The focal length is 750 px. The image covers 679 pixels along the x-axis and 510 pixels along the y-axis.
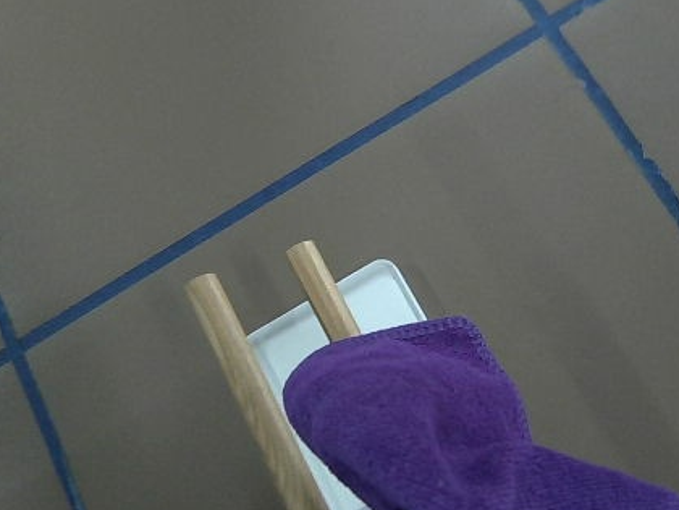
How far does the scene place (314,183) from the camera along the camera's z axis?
47.9cm

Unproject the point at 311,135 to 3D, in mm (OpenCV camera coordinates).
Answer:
(-18, -77, 486)

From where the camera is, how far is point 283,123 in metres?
0.493

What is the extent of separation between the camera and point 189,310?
19.12 inches

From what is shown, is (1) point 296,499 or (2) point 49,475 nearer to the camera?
(1) point 296,499

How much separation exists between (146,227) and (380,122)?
0.552 feet

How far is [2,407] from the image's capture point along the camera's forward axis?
19.97 inches

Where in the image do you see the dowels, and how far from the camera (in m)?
[249, 373], 0.326 m

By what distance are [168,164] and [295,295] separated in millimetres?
127

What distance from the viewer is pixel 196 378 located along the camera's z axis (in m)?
0.476

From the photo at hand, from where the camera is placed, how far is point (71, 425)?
0.492 m

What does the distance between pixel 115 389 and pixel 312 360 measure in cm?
29.8

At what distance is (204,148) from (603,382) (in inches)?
11.46

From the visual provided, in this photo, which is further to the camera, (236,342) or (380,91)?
(380,91)

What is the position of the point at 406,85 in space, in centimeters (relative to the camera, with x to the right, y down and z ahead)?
(4.3, -10.8, 47.6)

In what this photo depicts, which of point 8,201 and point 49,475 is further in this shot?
point 8,201

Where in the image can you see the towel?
(484, 488)

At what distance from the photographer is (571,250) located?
0.429 meters

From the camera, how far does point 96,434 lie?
1.595 ft
